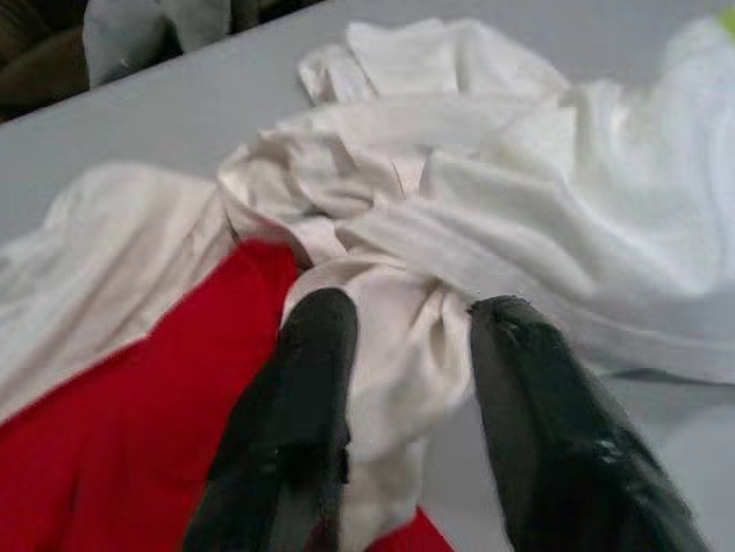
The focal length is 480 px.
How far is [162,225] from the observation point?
29.4 centimetres

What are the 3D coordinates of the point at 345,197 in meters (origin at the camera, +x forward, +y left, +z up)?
(0.248, 0.012, 0.041)

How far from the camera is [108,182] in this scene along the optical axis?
0.32m

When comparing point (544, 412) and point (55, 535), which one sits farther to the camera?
point (55, 535)

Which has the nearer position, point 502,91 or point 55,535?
point 55,535

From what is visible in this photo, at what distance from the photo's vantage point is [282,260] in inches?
9.67

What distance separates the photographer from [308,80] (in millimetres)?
401

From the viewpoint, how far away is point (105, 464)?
18.8 centimetres

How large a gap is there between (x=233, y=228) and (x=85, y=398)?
0.12 metres

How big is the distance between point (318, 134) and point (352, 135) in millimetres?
21

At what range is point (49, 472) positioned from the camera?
189mm

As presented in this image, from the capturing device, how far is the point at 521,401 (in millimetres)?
67

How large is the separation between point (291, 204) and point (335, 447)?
0.700 feet

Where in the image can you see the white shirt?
(391,346)

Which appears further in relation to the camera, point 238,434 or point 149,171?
point 149,171

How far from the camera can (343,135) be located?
0.917 ft

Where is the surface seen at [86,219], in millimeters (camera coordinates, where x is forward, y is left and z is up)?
(299, 179, 36)
